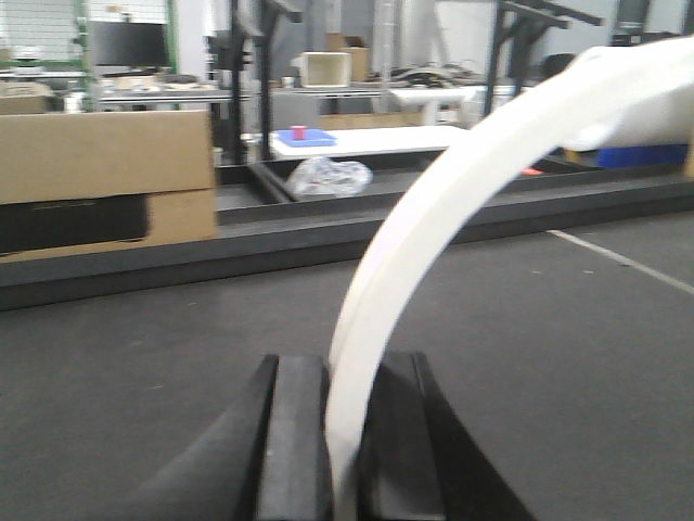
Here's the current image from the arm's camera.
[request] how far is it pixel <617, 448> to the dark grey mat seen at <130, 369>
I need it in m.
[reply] It's about 0.600 meters.
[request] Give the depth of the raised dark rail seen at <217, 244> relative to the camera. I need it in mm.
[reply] It's about 952 millimeters away.
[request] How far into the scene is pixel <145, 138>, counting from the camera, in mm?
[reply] Pixel <145, 138> sits about 925 millimeters away.
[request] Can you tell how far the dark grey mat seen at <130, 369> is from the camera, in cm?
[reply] Maybe 72.5 centimeters.
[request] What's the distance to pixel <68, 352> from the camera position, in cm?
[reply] Maybe 77.2 centimeters.
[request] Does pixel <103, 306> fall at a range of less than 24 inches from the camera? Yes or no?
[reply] No
